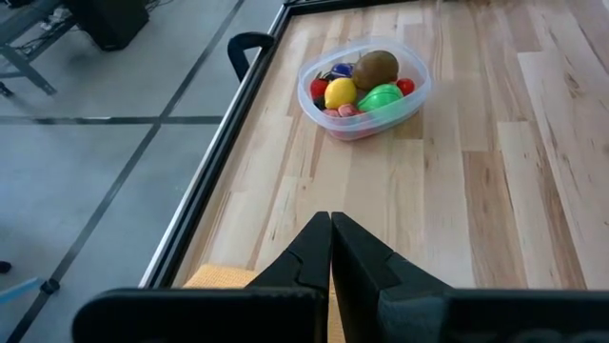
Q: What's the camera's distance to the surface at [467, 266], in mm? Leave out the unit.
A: 297
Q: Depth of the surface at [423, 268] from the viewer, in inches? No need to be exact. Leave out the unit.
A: 12
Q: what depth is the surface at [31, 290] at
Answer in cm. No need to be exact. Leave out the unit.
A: 145
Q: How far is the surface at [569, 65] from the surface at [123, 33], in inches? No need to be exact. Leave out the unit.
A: 143
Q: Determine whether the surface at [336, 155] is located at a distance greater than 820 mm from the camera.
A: No.
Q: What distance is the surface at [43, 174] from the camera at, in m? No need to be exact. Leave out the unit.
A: 2.03
